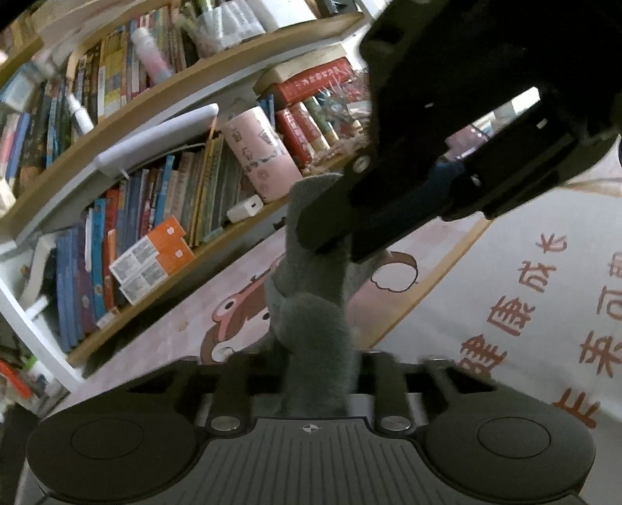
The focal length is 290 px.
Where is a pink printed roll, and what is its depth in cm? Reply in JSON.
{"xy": [251, 137], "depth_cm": 43.3}
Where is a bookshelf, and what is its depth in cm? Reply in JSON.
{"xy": [236, 230], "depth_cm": 47.3}
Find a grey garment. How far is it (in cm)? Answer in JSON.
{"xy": [310, 288], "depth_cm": 10.2}
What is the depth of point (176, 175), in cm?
46.6
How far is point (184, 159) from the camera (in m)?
0.476
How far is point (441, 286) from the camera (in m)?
0.188
